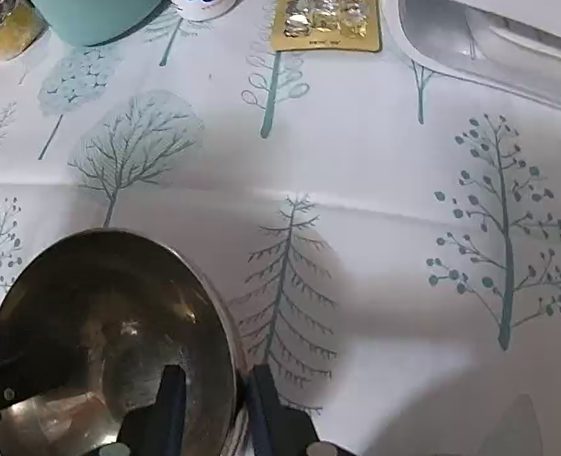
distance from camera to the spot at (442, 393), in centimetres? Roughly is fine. Depth: 16 centimeters.
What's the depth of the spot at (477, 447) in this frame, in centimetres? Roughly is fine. I'd say 15 centimeters.
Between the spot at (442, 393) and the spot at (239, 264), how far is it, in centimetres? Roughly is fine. Around 12 centimeters.
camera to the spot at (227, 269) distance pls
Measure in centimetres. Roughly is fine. Around 20 centimeters.
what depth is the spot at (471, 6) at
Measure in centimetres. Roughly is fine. The spot at (471, 6) sits about 15 centimeters away.
